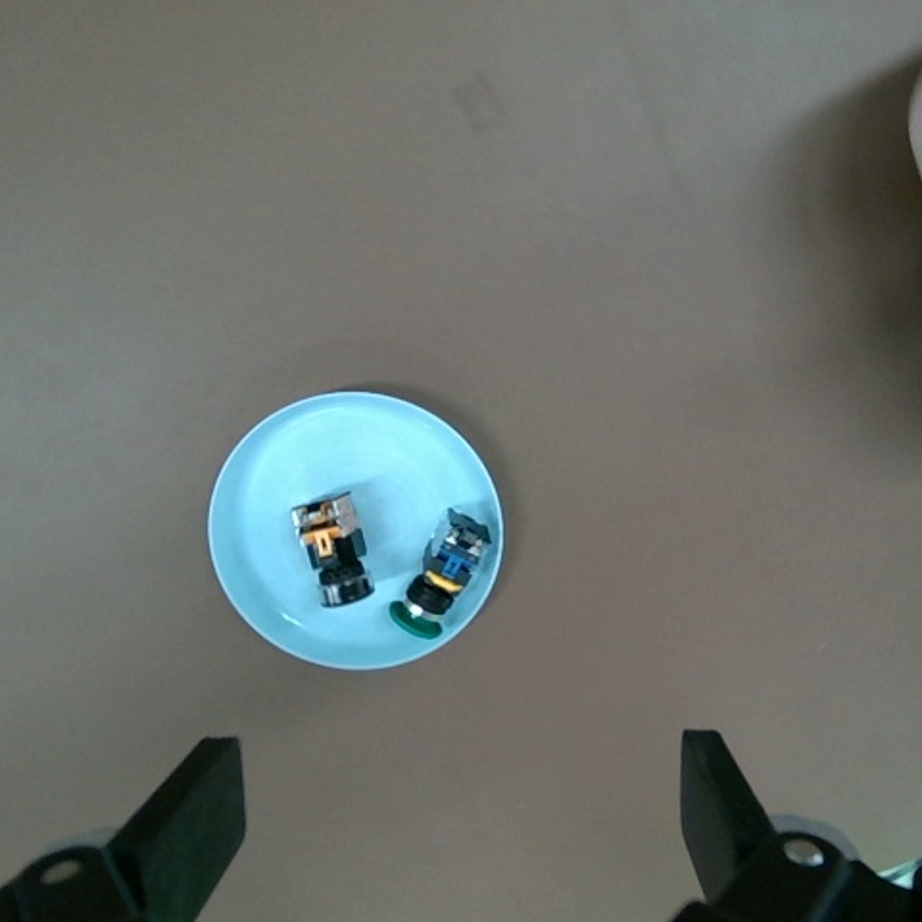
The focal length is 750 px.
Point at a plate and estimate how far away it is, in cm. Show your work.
Position in the image: (258, 558)
Opposite edges: (208, 531), (504, 531)
Span in the image = 504 − 208 = 296 px
True span ≈ 18.7 cm
Distance from the camera = focal length × true span / span in the image = 750 × 18.7 / 296 = 47.4 cm
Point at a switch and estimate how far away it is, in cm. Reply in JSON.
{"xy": [333, 548], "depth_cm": 45.3}
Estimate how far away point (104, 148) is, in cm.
42.6
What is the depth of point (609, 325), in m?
0.469
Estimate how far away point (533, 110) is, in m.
0.437
